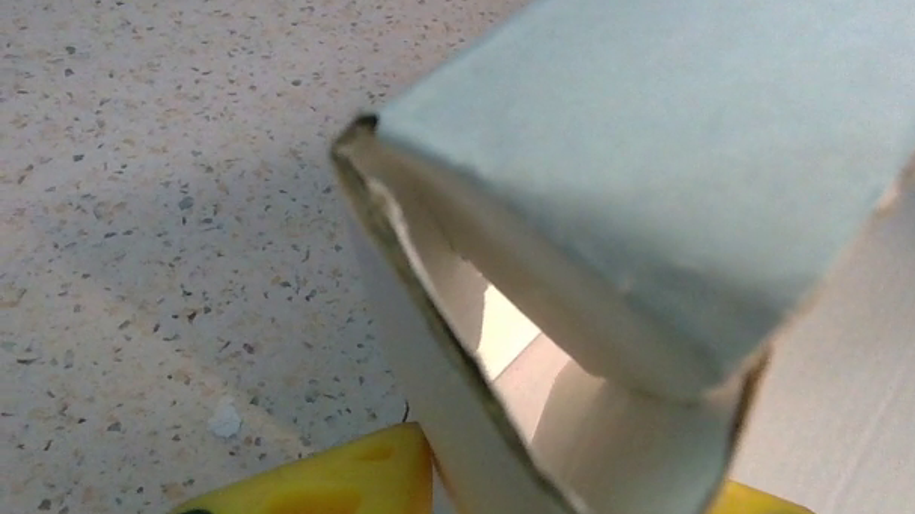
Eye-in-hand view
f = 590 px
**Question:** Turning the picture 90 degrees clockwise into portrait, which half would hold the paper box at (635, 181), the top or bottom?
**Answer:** Bottom

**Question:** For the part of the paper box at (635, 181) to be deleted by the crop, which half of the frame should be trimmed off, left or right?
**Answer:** Right

